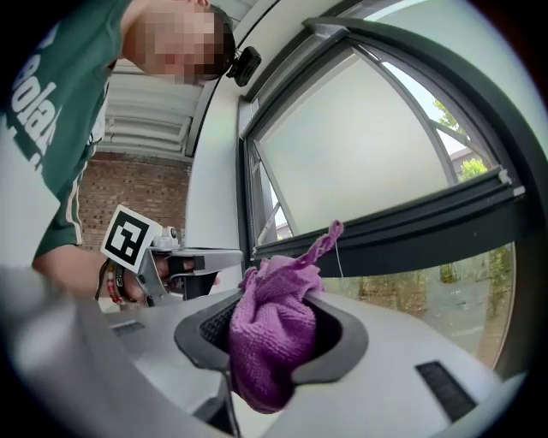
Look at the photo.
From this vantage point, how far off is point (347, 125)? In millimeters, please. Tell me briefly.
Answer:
The range from the camera to point (347, 125) is 387 mm.
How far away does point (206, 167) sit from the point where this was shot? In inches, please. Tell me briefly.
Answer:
The depth of point (206, 167) is 23.4 in.
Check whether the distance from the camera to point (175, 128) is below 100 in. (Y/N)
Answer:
Y.
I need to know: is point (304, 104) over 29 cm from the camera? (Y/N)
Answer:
Y.
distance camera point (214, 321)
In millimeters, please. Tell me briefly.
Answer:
Relative to the camera, point (214, 321) sits at a depth of 60 mm.
